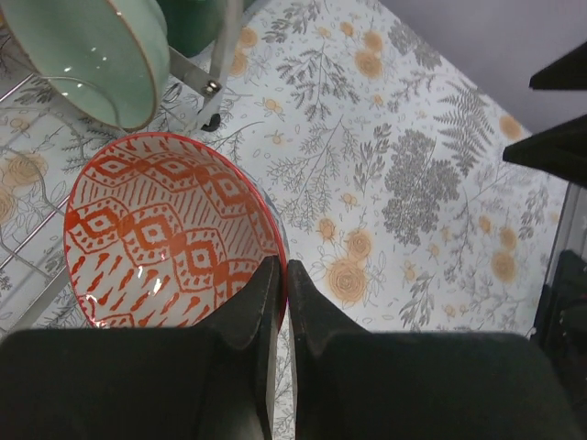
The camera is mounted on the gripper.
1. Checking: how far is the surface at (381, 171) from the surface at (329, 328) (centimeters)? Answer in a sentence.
A string stretched from the surface at (381, 171) to the surface at (329, 328) would measure 36.0 centimeters.
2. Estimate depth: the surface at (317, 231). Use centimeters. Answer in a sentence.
The camera sees the surface at (317, 231) at a depth of 36.5 centimeters.
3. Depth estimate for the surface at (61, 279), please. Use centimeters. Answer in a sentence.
Looking through the camera, the surface at (61, 279) is about 27.9 centimeters away.
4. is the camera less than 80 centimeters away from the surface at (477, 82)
yes
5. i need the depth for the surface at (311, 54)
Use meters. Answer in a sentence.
The depth of the surface at (311, 54) is 0.429 meters.
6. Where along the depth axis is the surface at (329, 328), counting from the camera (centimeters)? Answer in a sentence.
In this image, the depth of the surface at (329, 328) is roughly 7.8 centimeters.
